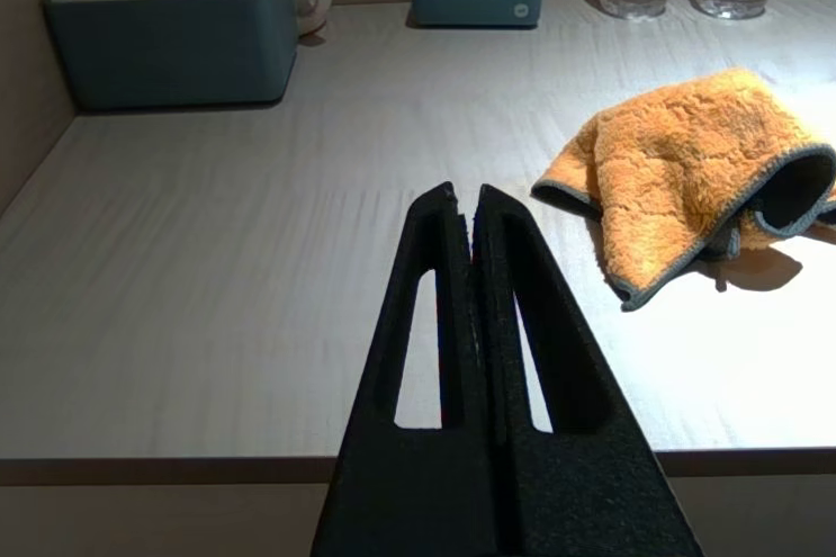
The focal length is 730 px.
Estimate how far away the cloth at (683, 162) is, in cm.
40.7
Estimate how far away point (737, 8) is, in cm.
66.1
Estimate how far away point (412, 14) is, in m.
0.674
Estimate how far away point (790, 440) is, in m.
0.311
